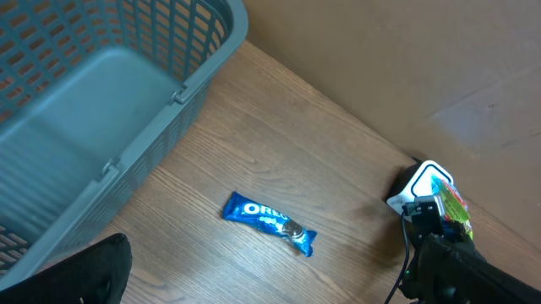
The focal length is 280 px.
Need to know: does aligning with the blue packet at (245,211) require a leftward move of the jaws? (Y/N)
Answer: Y.
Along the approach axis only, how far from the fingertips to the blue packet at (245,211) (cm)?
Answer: 34.4
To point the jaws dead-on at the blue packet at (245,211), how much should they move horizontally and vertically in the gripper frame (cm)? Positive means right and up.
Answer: (-5.0, -25.2)
